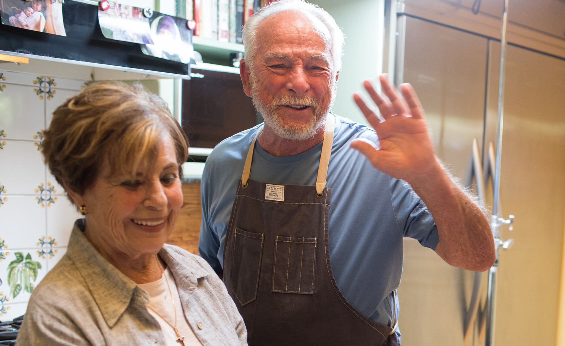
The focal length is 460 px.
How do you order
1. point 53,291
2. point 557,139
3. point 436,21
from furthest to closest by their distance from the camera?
point 557,139 > point 436,21 > point 53,291

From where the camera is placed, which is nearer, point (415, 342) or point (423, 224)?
point (423, 224)

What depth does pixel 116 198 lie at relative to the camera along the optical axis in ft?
2.57

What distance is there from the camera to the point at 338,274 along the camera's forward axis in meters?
1.24

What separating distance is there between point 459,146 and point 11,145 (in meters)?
1.99

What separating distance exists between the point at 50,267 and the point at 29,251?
106 millimetres

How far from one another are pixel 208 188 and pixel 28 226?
883mm

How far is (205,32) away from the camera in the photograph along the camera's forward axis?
2.12 metres

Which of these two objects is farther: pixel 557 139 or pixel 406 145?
pixel 557 139

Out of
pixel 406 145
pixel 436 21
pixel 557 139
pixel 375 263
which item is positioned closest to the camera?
pixel 406 145

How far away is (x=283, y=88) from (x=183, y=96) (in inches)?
31.5

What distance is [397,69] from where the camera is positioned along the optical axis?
6.80ft

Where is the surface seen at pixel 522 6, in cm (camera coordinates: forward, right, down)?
(235, 124, -86)

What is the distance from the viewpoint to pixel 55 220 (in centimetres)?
194

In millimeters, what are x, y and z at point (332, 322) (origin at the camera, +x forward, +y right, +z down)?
(1220, 134, 399)

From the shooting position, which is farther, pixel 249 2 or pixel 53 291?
pixel 249 2

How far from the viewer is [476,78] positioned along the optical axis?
7.39 ft

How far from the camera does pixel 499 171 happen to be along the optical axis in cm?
228

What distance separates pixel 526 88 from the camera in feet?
7.84

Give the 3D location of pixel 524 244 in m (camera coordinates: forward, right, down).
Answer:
(2.47, 1.31, 0.38)

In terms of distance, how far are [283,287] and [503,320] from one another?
5.65 ft

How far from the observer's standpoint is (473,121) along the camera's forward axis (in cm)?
226

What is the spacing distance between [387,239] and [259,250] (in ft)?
1.16
